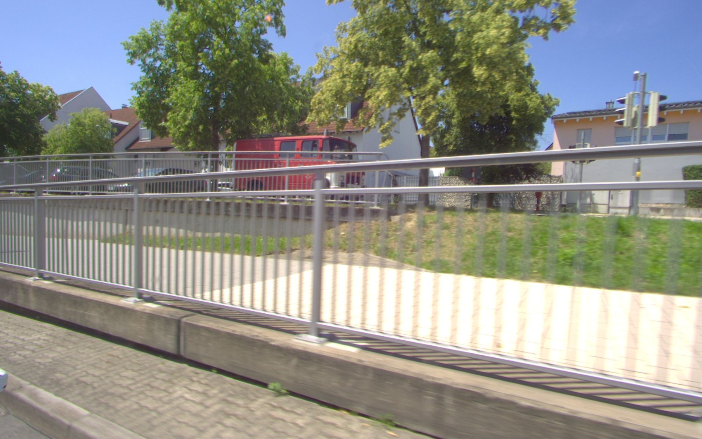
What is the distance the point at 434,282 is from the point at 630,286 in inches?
97.8

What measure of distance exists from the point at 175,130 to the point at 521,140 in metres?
15.2

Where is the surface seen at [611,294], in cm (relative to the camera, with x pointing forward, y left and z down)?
(473, -318, 88)

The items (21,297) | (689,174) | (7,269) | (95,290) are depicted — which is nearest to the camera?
(95,290)

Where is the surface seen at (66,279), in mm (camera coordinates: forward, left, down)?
(5437, 3970, 811)

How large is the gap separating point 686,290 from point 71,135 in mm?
53299

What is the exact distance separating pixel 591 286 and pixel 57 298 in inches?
269

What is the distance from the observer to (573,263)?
593cm

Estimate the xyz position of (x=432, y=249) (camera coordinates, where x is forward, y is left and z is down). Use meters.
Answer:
(7.42, -1.57, 0.55)

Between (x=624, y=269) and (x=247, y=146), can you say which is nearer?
(x=624, y=269)

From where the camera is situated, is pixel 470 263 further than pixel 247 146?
No

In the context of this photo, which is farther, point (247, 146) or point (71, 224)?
point (247, 146)

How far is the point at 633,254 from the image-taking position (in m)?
6.22

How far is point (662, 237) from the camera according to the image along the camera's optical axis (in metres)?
6.84

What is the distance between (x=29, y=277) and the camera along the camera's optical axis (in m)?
5.47

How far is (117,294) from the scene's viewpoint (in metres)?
4.63

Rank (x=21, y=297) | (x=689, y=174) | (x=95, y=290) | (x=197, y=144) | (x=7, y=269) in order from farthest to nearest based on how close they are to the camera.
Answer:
(x=689, y=174) → (x=197, y=144) → (x=7, y=269) → (x=21, y=297) → (x=95, y=290)

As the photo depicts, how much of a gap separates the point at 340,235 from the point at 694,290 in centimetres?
464

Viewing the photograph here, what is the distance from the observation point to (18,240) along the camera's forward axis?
5926 millimetres

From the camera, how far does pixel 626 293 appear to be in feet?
15.9

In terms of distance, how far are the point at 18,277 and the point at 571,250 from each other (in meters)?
8.65

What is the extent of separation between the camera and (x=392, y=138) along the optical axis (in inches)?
370

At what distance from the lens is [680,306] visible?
415 centimetres
